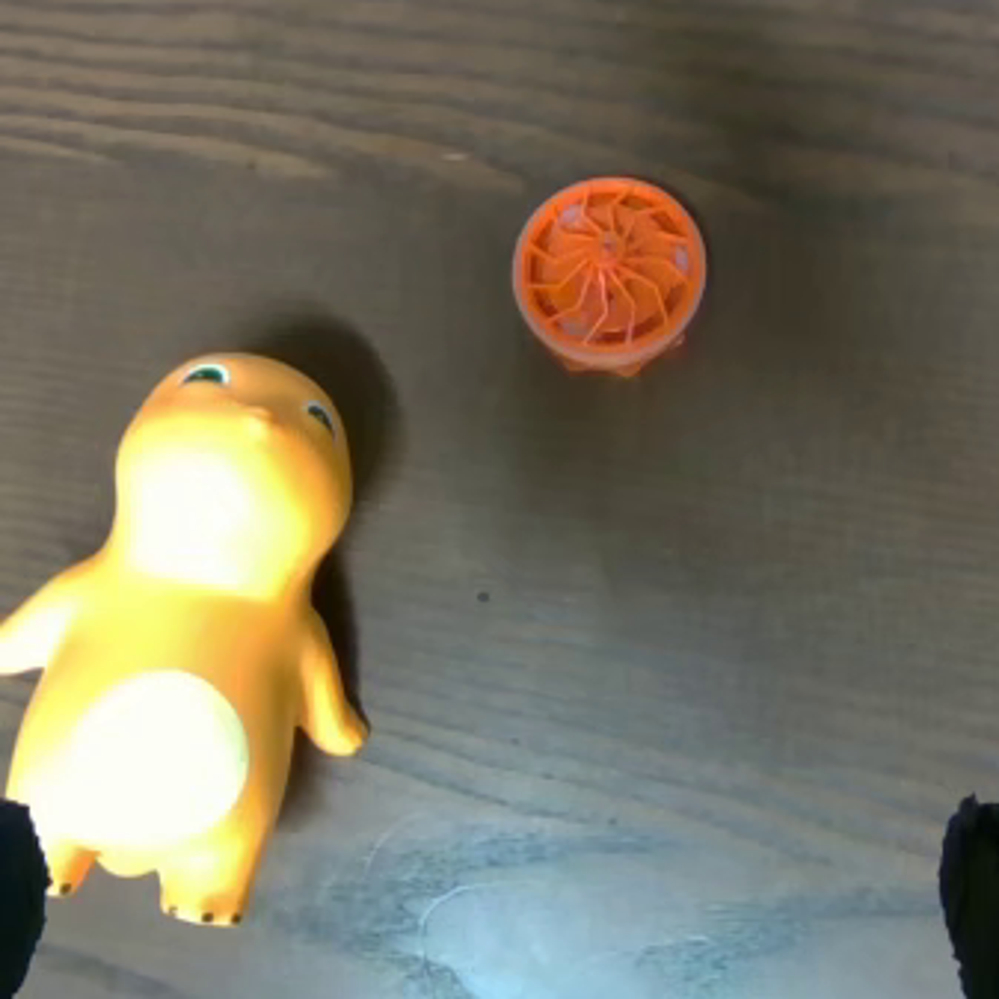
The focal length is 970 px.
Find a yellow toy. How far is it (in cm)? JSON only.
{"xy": [173, 635], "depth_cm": 22.7}
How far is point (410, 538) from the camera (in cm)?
28.1
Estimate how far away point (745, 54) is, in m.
0.283
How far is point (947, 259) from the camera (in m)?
0.267
